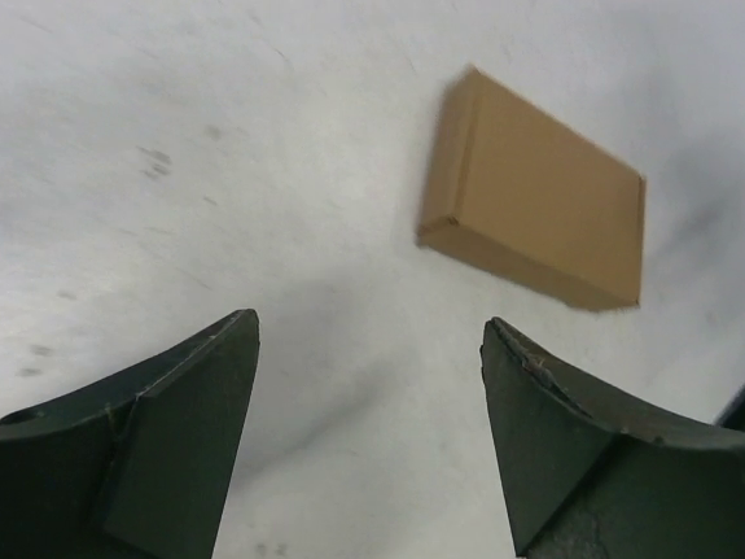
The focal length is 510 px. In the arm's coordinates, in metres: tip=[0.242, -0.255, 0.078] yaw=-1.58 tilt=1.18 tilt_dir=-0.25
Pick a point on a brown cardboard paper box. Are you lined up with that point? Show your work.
Brown cardboard paper box: pixel (530, 204)
Where the gripper would land if lowered vertically: (293, 342)
Offset right in the image ≈ 0.102 m
Offset up in the image ≈ 0.068 m
Image right, in the arm's axes = (cos(yaw), sin(yaw)) = (cos(-1.58), sin(-1.58)) = (-0.009, -1.000)
Image up, in the arm's axes = (-sin(yaw), cos(yaw)) = (1.000, -0.009)
Move = offset right × image right + offset up × image up = 0.102 × (-0.009, -1.000) + 0.068 × (1.000, -0.009) = (0.067, -0.103) m
Goal = tip + move = (0.242, -0.255) + (0.067, -0.103) = (0.309, -0.358) m
Distance to move = √(0.067² + (-0.103)²) = 0.123 m
Lined up (within 0.02 m)? 0.123 ≥ 0.02, so no
